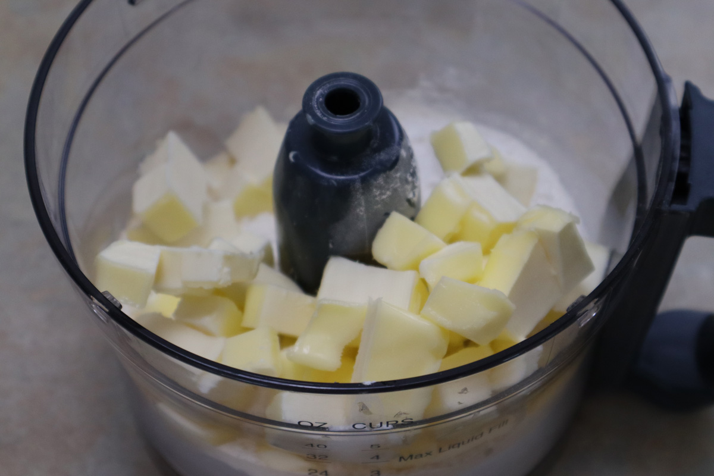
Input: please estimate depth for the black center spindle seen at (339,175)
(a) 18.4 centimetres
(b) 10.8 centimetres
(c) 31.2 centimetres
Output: c
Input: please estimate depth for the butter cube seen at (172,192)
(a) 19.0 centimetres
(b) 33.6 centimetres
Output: b
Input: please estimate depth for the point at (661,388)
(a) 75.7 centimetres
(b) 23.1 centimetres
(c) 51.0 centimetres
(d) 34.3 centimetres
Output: d
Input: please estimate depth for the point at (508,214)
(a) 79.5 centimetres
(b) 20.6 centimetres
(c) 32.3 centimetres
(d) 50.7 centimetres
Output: c
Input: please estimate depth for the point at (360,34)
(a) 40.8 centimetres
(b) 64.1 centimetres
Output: a
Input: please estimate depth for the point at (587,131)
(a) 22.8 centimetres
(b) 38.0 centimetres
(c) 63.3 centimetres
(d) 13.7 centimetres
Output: b
